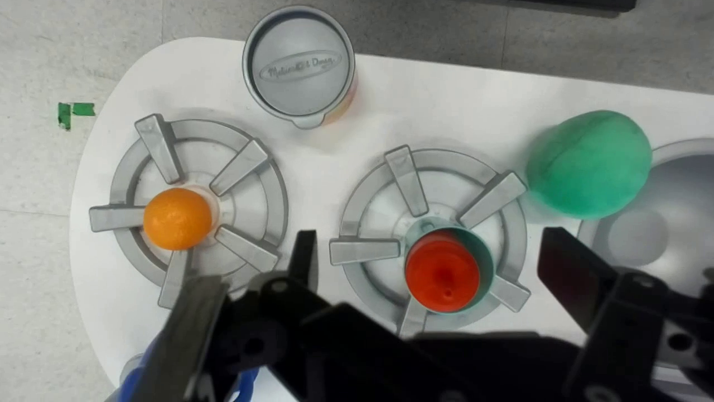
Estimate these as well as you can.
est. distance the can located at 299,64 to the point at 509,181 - 0.16 metres.
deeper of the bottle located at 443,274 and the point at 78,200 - The point at 78,200.
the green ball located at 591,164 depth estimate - 0.24 metres.
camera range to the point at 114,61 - 0.79 metres.
